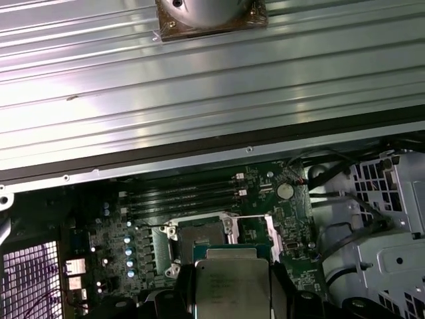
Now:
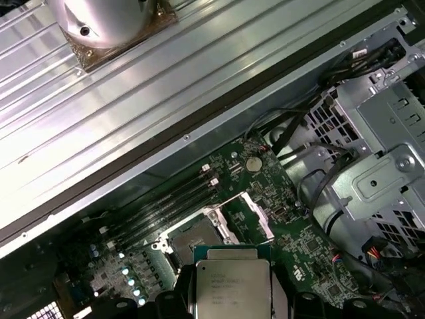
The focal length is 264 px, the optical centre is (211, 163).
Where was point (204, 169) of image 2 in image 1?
[237, 176]
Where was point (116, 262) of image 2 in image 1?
[122, 227]
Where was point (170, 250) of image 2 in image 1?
[175, 238]
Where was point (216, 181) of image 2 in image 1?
[245, 193]
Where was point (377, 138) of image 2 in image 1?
[420, 219]
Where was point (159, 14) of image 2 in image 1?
[252, 13]
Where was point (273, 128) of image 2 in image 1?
[315, 164]
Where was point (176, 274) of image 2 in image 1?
[173, 264]
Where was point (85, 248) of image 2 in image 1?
[99, 203]
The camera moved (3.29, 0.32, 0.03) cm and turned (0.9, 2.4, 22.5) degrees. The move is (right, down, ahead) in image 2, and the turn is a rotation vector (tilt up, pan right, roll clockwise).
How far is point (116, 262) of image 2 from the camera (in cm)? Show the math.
Same point in image 1: (122, 227)
Lens distortion: small
Corrected for the turn = (122, 227) rotated by (-0.9, -2.4, -22.5) degrees = (142, 264)
Parallax in x = 142 - 116 = 26 px
Pixels from centre = 142 - 211 = -69 px
Depth = (focal length · move right - pixels from centre · move ahead) / parallax = (264 · 3.29 - (-69) · 0.03) / 26 = (868.56 - (-2.07)) / 26 = 870.63 / 26 = 33.5 cm
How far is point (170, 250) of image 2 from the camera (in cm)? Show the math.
Same point in image 1: (175, 238)
Lens distortion: small
Corrected for the turn = (175, 238) rotated by (-0.9, -2.4, -22.5) degrees = (196, 253)
Parallax in x = 196 - 170 = 26 px
Pixels from centre = 196 - 211 = -15 px
Depth = (focal length · move right - pixels from centre · move ahead) / parallax = (264 · 3.29 - (-15) · 0.03) / 26 = (868.56 - (-0.45)) / 26 = 869.01 / 26 = 33.4 cm
